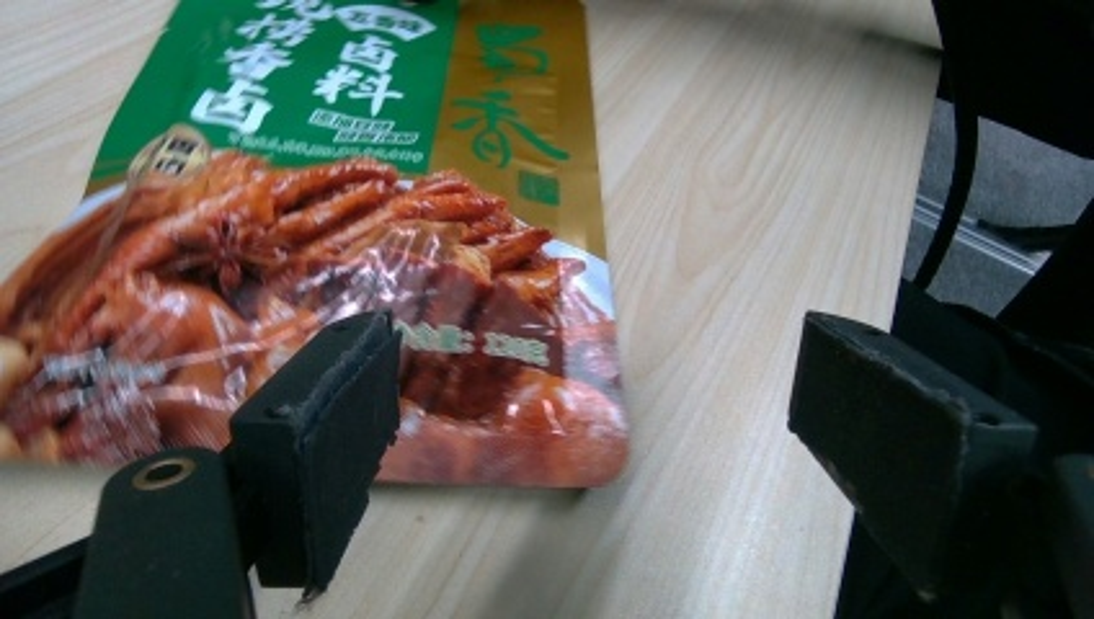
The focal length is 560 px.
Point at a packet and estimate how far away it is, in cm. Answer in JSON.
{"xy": [367, 176], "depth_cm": 17.1}
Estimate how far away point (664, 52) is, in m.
0.256
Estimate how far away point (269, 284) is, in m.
0.148
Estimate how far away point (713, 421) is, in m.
0.159
